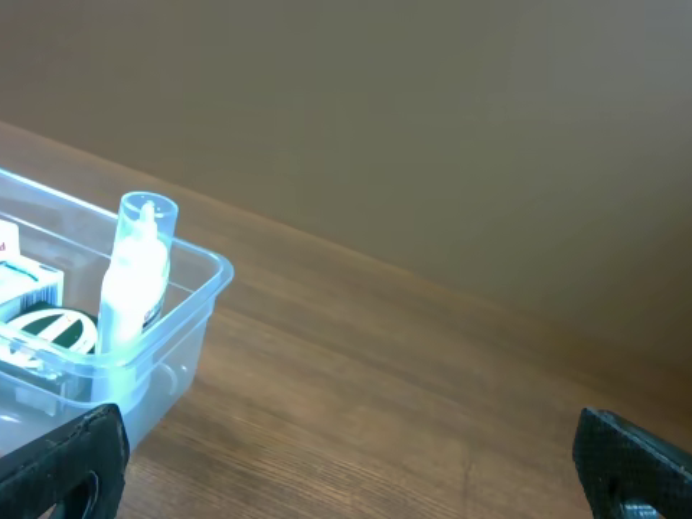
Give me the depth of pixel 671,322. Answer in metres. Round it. 0.58m.
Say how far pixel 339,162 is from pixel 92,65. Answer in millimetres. 349mm.
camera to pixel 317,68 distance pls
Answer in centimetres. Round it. 56cm.
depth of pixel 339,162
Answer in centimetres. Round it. 60cm.
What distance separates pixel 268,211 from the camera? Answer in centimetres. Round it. 65cm.
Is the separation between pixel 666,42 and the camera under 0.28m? Nope.
